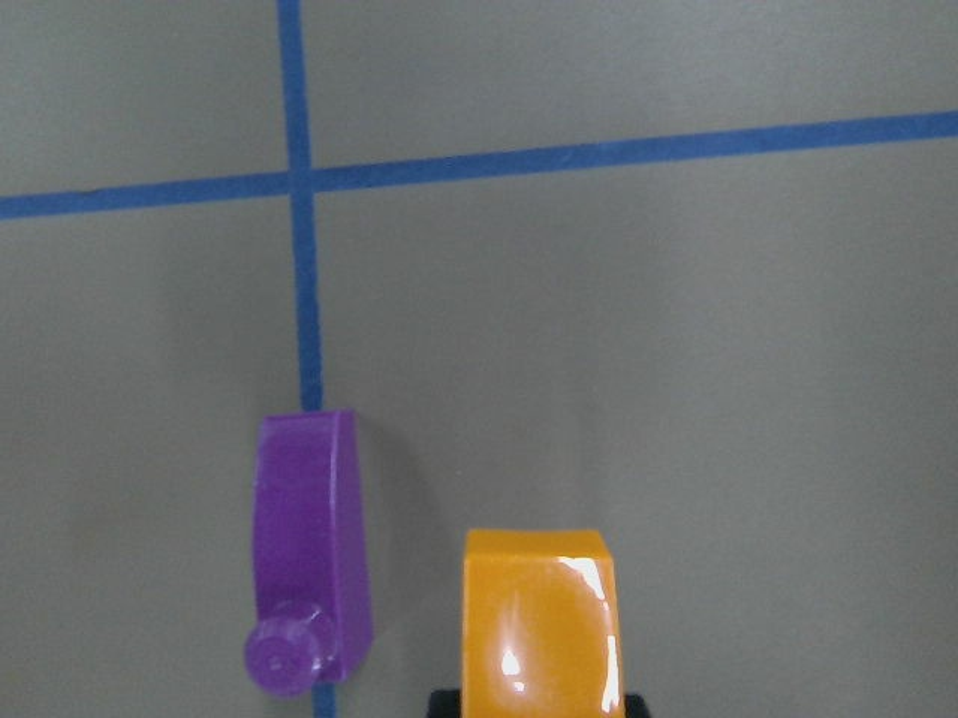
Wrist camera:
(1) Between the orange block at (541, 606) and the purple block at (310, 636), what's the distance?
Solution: about 11.7 cm
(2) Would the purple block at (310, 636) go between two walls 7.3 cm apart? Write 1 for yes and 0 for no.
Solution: 1
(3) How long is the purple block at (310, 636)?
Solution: about 9.4 cm
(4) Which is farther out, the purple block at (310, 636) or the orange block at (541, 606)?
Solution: the purple block
